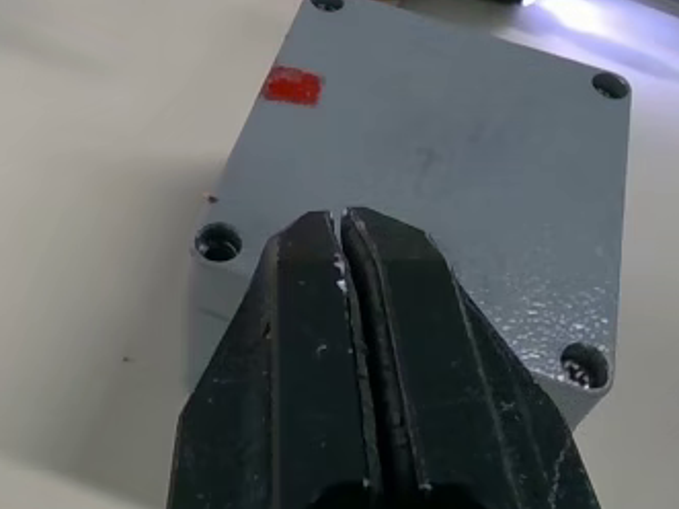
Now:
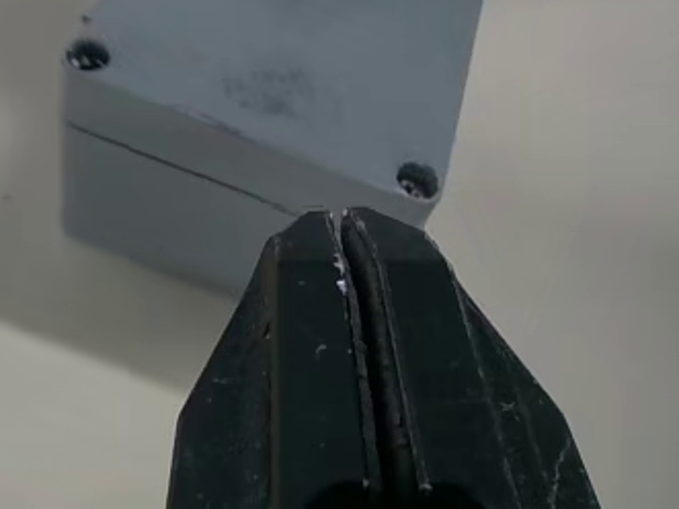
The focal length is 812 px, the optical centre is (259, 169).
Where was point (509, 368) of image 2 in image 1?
on the gripper
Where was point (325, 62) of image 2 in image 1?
[463, 229]
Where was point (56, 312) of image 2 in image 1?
hidden
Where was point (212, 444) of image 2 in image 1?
on the gripper
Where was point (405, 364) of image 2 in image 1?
on the gripper
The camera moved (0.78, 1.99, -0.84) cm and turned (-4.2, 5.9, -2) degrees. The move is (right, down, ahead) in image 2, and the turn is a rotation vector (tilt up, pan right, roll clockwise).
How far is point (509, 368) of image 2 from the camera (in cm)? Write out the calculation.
Same point in image 1: it moves with the camera, so can't triangulate
Depth by eye ≈ 6.6 cm
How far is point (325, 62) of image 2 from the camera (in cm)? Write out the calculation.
Same point in image 1: (463, 229)
Lens distortion: small
Without the rotation = (463, 229) rotated by (4.2, -5.9, 2) degrees = (374, 174)
Parallax in y = 174 − 62 = 112 px
Pixels from centre = 174 − 169 = 5 px
Depth = (focal length × move down − pixels from centre × move ahead) ÷ parallax = (812 × 1.99 − 5 × (-0.84)) ÷ 112 = (1615.88 − (-4.2)) ÷ 112 = 1620.08 ÷ 112 = 14.5 cm
